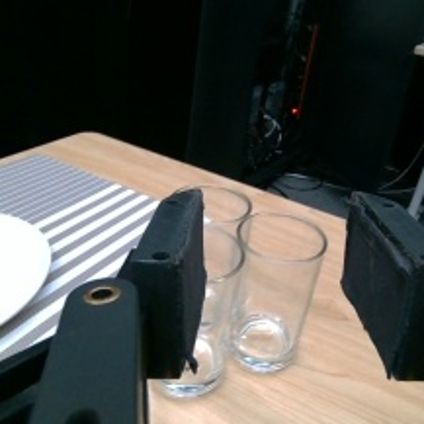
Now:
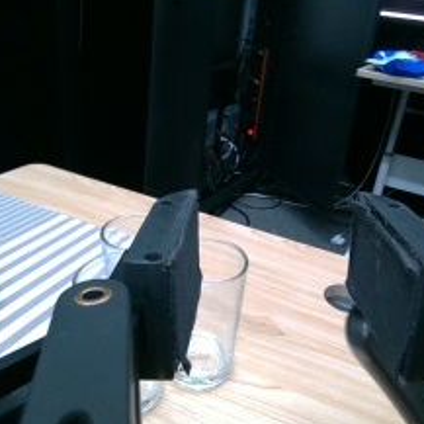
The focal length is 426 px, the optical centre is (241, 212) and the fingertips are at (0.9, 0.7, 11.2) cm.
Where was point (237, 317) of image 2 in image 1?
[307, 299]
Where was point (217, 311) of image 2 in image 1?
[282, 292]
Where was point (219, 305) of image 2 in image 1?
[283, 286]
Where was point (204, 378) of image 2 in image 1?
[267, 360]
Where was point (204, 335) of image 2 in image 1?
[269, 316]
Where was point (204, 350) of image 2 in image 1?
[267, 332]
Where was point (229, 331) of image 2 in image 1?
[297, 314]
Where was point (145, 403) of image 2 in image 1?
[207, 384]
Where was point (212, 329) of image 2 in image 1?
[277, 310]
